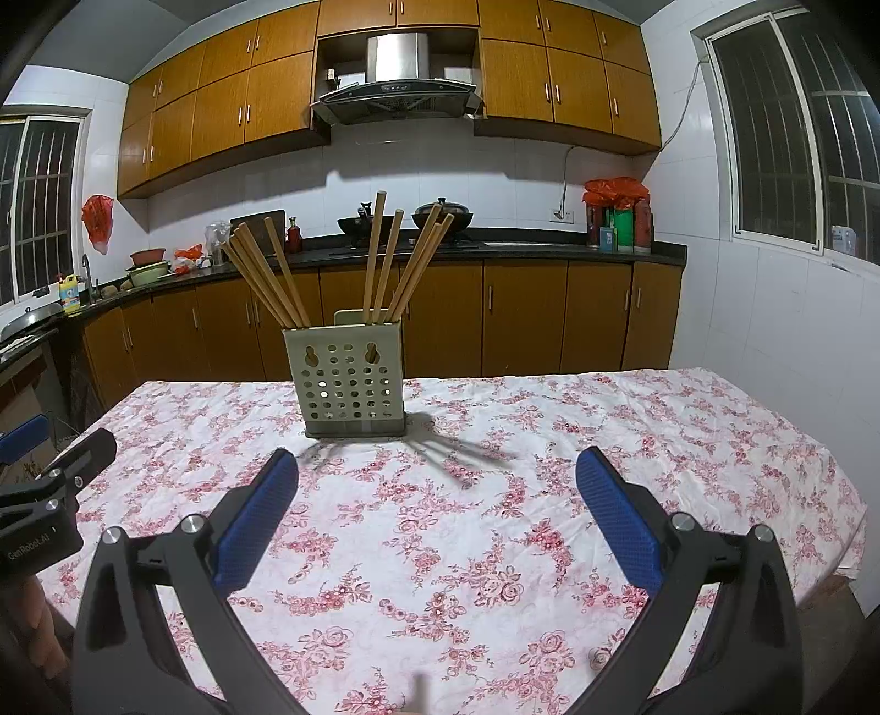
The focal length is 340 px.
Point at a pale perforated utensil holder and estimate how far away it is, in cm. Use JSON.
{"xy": [350, 395], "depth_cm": 38.5}
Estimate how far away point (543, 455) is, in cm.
36.4
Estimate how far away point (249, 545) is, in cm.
7.3
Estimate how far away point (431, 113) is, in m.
1.620
